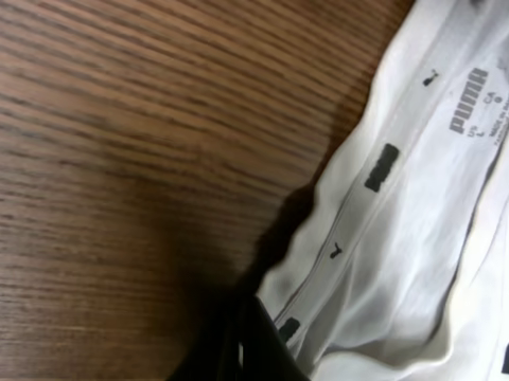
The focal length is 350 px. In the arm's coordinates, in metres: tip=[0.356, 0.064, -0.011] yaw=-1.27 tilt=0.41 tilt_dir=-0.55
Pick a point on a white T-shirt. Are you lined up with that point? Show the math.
White T-shirt: at (403, 300)
Where the gripper would land: (235, 307)
Offset right in the image ≈ 0.059 m
Offset up in the image ≈ -0.007 m, ignoring height (the point only appears above the landing spot because of the viewpoint)
Image right, in the arm's axes = (cos(yaw), sin(yaw)) = (cos(-1.27), sin(-1.27)) = (0.296, -0.955)
Image up, in the arm's axes = (-sin(yaw), cos(yaw)) = (0.955, 0.296)
Move = offset right × image right + offset up × image up = 0.059 × (0.296, -0.955) + (-0.007) × (0.955, 0.296) = (0.011, -0.058) m
Goal = tip + move = (0.356, 0.064) + (0.011, -0.058) = (0.367, 0.006) m
Distance to move = √(0.011² + (-0.058)²) = 0.059 m
Lined up (within 0.02 m)? 0.059 ≥ 0.02, so no
